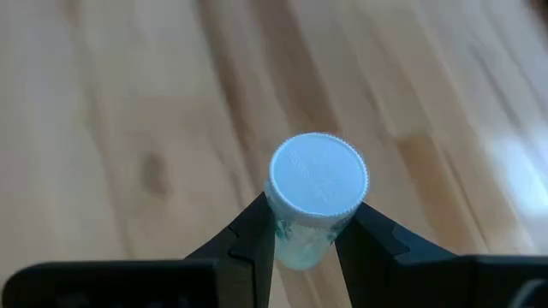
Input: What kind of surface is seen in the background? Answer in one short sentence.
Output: It is a light brown wooden surface with visible grain.
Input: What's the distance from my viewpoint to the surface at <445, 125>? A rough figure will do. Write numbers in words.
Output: two hundred sixty millimetres
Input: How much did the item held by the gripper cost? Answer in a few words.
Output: Can't tell from the photo.
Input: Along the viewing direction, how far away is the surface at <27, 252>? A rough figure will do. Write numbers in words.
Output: one hundred seventy-three millimetres
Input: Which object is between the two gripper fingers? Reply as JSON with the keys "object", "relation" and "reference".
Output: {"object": "small container with a pale lid", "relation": "between", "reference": "gripper fingers"}
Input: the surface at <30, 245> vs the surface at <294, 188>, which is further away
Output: the surface at <30, 245>
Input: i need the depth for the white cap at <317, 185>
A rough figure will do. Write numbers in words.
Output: seventy-three millimetres
